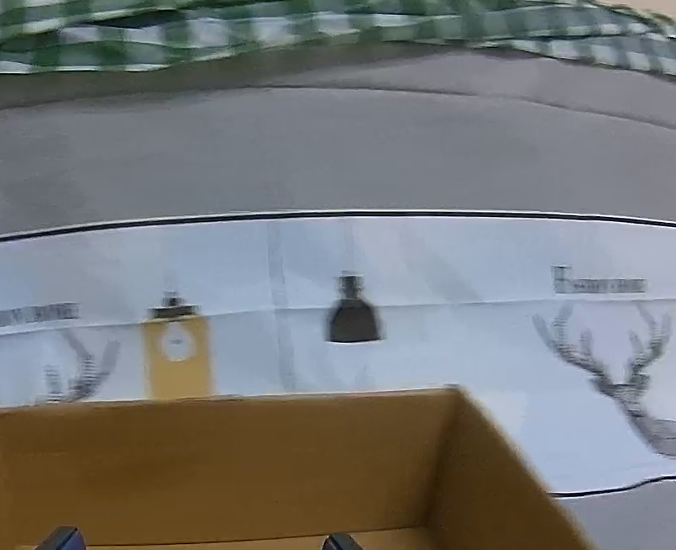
- Can you estimate how far the green checked cloth seen at 211,9 is from the open cardboard box seen at 211,472? Measure in cm. Reply in plain English.
- I get 43.3 centimeters.
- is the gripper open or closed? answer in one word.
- open
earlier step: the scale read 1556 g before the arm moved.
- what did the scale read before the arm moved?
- the scale read 1556 g.
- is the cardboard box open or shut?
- the cardboard box is open at the top.
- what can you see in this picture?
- a brown box sits in front of a white printed cloth with deer, a lamp and a clock on it, with grey fabric and green and white checks further up.
